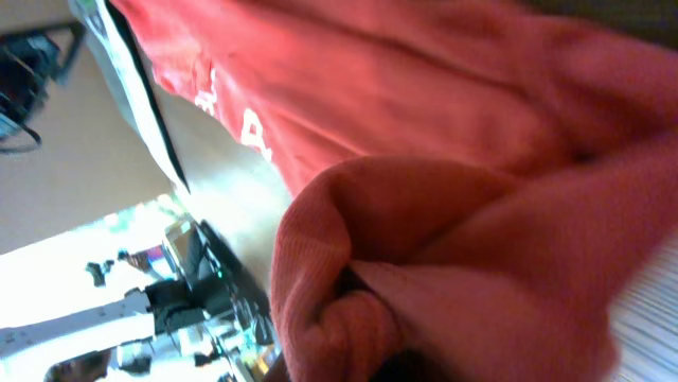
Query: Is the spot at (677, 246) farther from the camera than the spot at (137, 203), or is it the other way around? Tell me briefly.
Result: The spot at (137, 203) is farther.
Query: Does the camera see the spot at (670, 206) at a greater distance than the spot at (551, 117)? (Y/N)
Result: N
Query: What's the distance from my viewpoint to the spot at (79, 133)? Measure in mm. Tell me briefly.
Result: Maybe 872 mm.
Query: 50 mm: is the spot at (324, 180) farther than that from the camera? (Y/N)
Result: Y
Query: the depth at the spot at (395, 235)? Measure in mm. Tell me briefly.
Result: Looks like 109 mm.
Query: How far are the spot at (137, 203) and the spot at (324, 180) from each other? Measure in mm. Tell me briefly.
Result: Close to 1093 mm.
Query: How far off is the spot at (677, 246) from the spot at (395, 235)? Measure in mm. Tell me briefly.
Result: approx 78 mm
